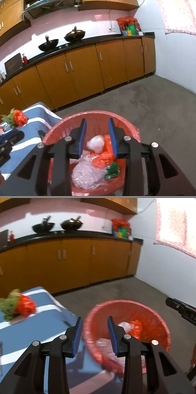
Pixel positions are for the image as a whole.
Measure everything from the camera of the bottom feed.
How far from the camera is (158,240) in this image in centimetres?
119.3

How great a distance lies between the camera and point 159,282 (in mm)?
1473

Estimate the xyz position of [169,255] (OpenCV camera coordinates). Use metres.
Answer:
(1.235, -0.690, 1.142)

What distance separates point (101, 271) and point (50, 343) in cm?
133.0

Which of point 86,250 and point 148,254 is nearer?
point 86,250

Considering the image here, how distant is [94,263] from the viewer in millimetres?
1193

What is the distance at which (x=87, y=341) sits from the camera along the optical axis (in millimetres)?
198

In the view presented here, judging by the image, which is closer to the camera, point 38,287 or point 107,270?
point 38,287

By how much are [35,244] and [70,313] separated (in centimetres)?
78.8

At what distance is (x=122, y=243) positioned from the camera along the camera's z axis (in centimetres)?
125.6

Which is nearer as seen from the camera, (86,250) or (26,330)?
(26,330)

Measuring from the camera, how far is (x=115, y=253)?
1.285 m

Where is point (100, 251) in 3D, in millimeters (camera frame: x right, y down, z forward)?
(34, -589, 1140)

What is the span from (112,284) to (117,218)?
1.535m

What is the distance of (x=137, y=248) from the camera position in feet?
4.946

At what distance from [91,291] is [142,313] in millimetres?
997

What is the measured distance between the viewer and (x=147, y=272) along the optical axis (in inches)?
64.69
